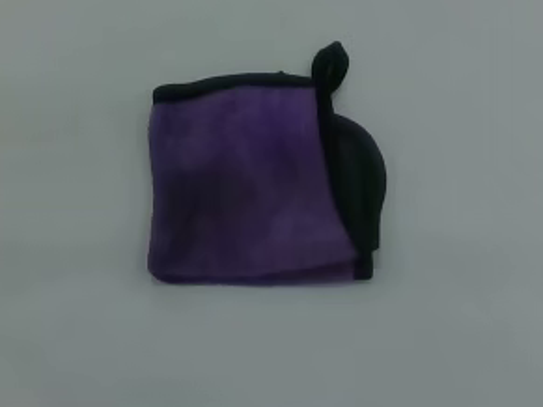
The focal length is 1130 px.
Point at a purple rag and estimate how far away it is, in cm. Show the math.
Location: (265, 182)
Edge pixels: (152, 164), (383, 164)
Size in pixels = 383 - 152 = 231 px
Physical size ≈ 12.0 cm
Depth = focal length * physical size / size in pixels = 1130 * 12.0 / 231 = 58.7 cm
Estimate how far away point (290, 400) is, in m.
0.52
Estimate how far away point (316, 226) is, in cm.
56.0
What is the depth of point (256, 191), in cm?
57.6
